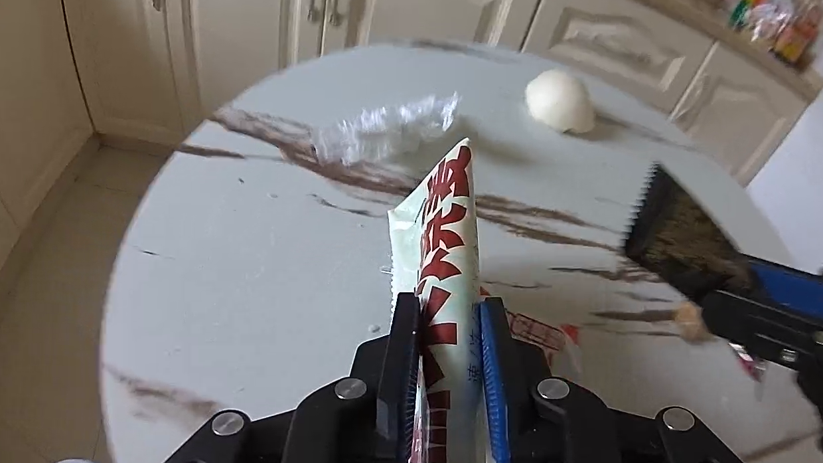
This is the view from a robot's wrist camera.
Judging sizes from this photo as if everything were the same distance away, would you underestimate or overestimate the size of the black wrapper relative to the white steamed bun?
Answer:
overestimate
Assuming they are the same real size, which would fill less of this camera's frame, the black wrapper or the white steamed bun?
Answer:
the white steamed bun
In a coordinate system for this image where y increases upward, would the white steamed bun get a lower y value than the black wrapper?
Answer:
no
